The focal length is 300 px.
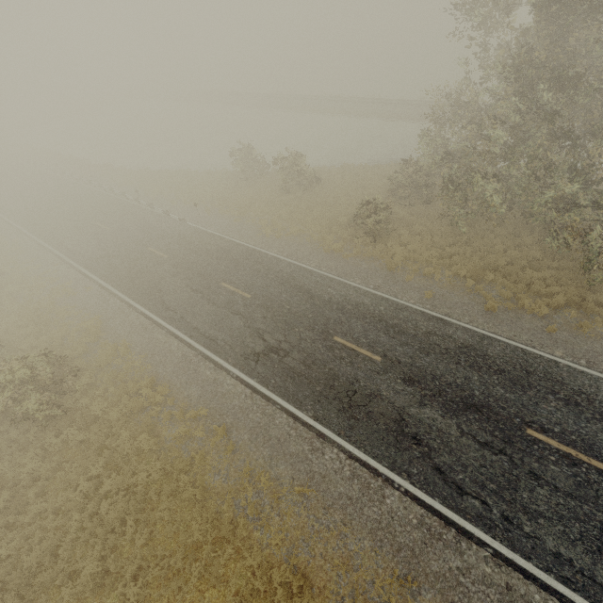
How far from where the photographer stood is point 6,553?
919cm

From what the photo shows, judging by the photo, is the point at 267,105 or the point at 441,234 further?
the point at 267,105

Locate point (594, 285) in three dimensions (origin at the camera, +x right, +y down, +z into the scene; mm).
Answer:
(13567, -719, 13938)

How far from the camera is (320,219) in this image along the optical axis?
21.3 meters

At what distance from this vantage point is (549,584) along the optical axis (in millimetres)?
7496

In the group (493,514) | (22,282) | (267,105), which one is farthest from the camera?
(267,105)

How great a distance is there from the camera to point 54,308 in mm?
17328

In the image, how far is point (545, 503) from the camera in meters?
8.54

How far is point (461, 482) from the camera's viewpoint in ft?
30.0

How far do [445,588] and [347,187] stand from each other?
23.2 m

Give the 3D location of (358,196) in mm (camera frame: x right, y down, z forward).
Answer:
(4257, -7845, 22516)

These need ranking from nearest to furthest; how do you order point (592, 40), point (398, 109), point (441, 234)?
point (592, 40) < point (441, 234) < point (398, 109)

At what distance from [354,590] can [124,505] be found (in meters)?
7.33

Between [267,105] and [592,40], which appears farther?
[267,105]

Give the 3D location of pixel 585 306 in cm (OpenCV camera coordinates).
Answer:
(1254, 23, 1330)

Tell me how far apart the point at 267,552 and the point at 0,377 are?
436 inches

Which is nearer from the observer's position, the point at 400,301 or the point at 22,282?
the point at 400,301

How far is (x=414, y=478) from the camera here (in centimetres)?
939
